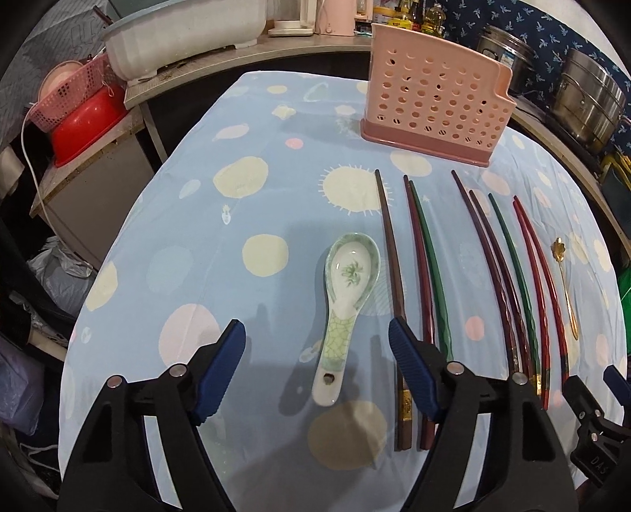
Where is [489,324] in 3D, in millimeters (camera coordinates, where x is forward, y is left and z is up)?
(149, -135, -54)

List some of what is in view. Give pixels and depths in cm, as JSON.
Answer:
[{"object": "ceramic soup spoon", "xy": [340, 310], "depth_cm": 15.0}, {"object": "pink holder", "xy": [438, 106], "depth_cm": 20.6}]

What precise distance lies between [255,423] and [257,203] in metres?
0.166

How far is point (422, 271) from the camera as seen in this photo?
6.74 inches

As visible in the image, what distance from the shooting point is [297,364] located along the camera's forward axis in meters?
0.135

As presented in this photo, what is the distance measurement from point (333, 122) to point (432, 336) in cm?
27.4

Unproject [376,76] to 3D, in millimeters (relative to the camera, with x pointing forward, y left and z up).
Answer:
(200, -64, 190)

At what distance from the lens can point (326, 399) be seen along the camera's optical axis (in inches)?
3.93

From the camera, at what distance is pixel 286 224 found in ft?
0.624

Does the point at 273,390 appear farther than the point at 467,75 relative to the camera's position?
No

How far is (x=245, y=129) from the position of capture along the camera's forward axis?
0.862 ft

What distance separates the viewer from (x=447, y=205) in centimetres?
21.2

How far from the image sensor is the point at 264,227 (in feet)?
0.613

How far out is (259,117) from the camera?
0.918 feet

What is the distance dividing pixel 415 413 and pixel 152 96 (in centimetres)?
55.4

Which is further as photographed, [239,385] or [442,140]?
[442,140]

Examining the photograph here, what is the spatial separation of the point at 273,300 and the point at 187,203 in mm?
125

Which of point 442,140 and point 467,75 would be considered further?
point 442,140
